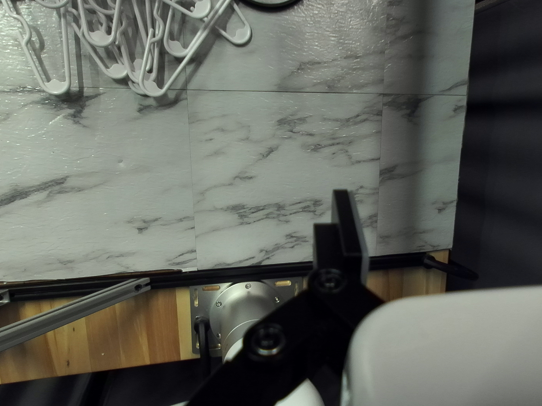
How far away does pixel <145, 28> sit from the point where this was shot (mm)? About 567mm from the camera.
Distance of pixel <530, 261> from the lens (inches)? I'd estimate 27.5in.
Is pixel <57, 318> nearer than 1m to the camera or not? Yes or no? yes
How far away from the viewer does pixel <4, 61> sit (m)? Roughly 0.545m.
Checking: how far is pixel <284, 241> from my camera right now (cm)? I'd estimate 66.9cm.
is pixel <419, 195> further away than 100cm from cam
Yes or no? no
